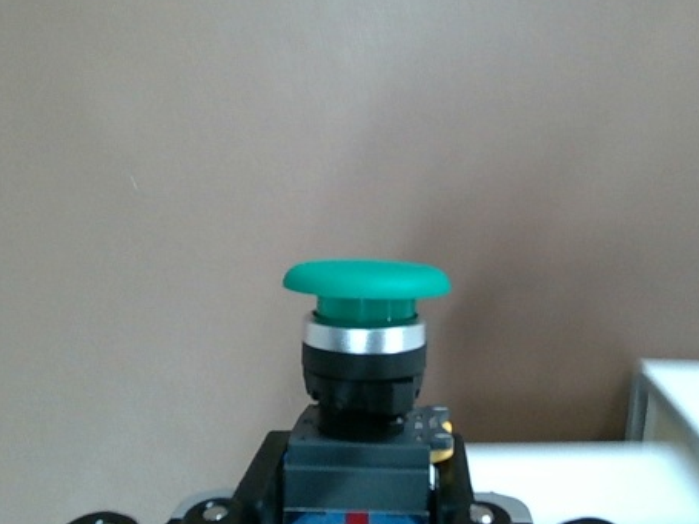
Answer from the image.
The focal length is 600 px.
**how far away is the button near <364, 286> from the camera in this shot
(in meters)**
0.135 m

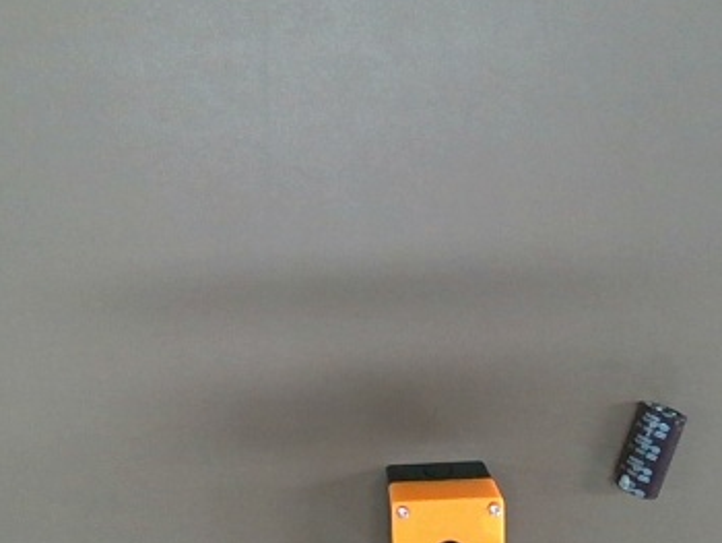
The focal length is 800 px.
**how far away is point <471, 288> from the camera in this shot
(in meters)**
0.550 m

